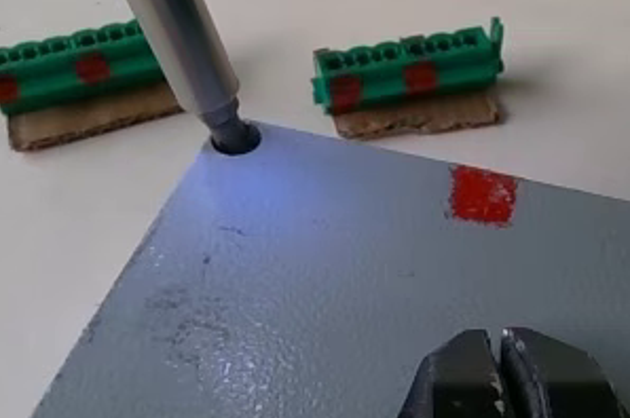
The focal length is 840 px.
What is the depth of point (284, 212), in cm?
12.2
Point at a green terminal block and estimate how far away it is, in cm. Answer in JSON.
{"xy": [464, 60], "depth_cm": 20.7}
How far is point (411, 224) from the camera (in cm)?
12.1
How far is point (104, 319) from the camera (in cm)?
11.0
